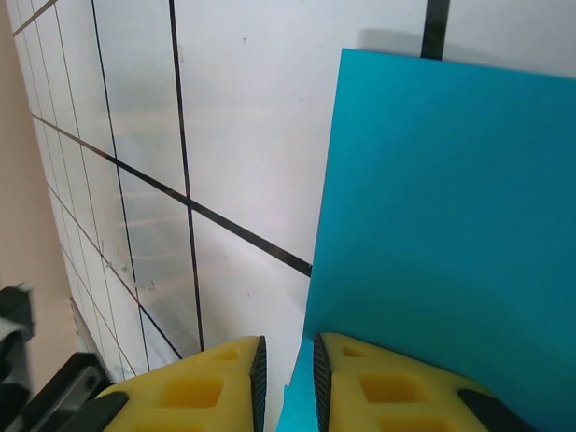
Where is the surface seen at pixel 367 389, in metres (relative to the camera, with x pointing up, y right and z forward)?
(-0.032, 0.015, 0.069)

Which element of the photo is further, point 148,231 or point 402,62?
point 148,231

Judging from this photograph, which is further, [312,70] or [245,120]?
[245,120]

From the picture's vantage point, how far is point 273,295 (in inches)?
4.54

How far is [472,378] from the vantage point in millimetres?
65

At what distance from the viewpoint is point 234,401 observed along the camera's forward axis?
0.200ft

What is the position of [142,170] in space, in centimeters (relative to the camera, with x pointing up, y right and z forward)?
(2.3, -7.5, 18.8)

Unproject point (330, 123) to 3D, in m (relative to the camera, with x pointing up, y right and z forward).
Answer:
(0.020, 0.009, 0.081)

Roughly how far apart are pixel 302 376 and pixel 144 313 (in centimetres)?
18.4

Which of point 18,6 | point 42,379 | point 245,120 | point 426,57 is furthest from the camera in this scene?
point 42,379

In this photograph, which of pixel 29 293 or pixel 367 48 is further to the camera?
pixel 29 293

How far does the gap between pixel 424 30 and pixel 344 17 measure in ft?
0.059

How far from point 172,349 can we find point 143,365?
0.314 feet

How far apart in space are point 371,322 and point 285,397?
0.046m

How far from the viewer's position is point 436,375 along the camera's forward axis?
68mm

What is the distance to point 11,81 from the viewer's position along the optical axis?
0.515 m

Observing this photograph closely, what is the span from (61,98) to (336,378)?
35.3 cm

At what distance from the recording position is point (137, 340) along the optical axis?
288 millimetres

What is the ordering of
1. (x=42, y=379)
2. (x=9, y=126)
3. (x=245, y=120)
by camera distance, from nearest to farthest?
(x=245, y=120) → (x=9, y=126) → (x=42, y=379)

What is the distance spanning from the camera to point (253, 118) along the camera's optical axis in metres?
0.103

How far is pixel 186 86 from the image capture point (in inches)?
5.11

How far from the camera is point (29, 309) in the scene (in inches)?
4.89
